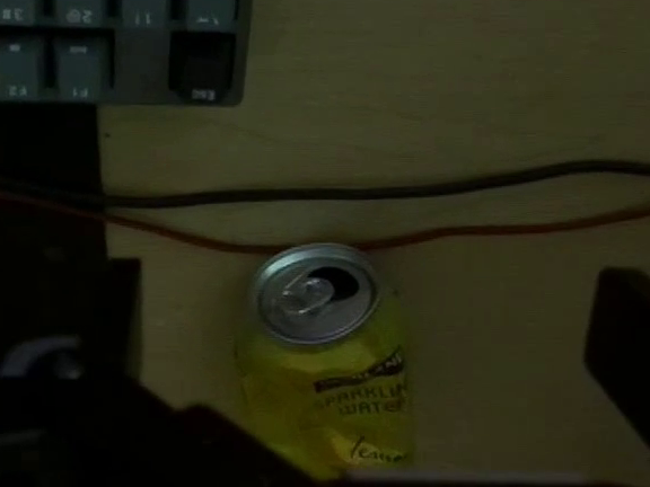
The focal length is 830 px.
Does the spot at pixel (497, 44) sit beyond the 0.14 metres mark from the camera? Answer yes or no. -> Yes
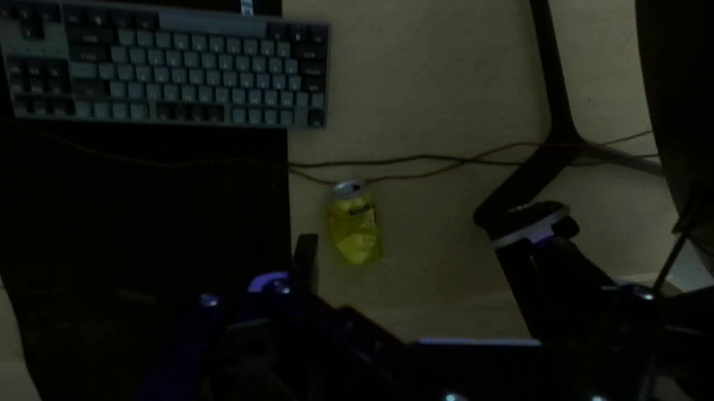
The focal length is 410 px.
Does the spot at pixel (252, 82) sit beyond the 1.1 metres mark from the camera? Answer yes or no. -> No
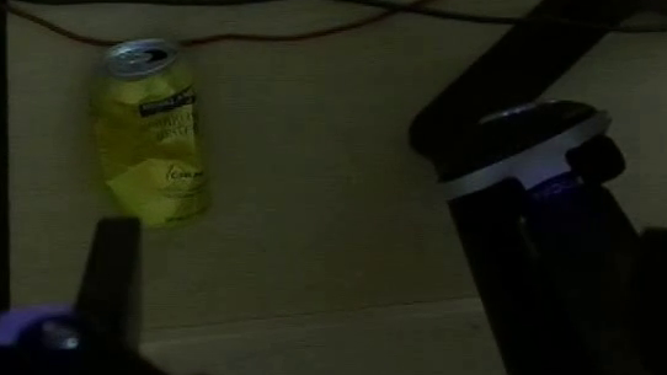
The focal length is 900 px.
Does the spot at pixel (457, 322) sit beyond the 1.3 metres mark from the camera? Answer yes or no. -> No
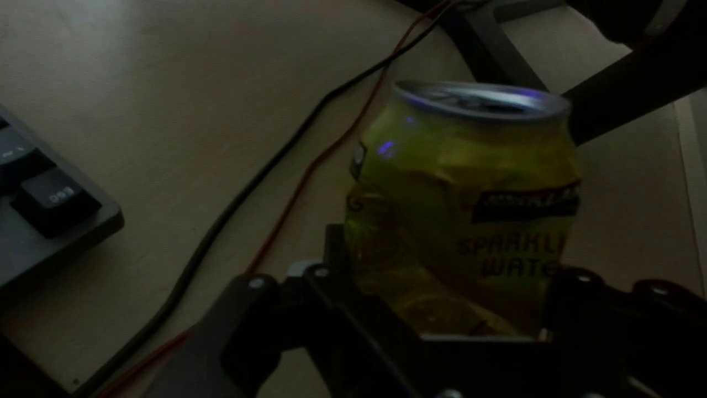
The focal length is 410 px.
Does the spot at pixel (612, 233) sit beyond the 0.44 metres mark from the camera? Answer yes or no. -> No
